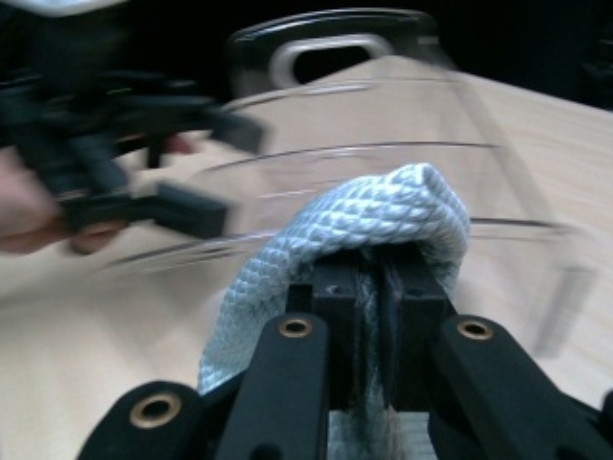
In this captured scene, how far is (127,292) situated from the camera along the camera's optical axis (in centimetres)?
31.8

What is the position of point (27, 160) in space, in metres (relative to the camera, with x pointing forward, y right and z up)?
(0.195, -0.128, 0.032)

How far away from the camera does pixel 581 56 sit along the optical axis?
1.372m

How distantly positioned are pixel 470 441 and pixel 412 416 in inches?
0.99

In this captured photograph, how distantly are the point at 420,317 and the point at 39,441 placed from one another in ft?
0.834

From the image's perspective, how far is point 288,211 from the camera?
371 mm

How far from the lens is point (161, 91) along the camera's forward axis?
0.262 metres

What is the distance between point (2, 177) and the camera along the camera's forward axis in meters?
0.223

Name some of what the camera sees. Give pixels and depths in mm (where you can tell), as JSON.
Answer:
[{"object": "blurred organizer", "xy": [374, 123]}, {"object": "cloth", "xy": [364, 225], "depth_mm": 84}]

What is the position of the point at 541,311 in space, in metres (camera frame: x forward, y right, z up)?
(0.259, 0.149, -0.052)

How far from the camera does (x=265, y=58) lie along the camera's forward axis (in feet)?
1.092

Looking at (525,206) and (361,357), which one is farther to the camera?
(525,206)

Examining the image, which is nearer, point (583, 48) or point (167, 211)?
point (167, 211)

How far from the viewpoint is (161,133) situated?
0.825 ft

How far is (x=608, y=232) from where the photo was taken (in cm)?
30.5

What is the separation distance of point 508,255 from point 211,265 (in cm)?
22.4

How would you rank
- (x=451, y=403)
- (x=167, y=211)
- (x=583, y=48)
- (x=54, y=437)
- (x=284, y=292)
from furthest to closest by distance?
(x=583, y=48) > (x=54, y=437) > (x=167, y=211) > (x=284, y=292) > (x=451, y=403)

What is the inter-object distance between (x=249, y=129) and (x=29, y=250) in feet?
0.500
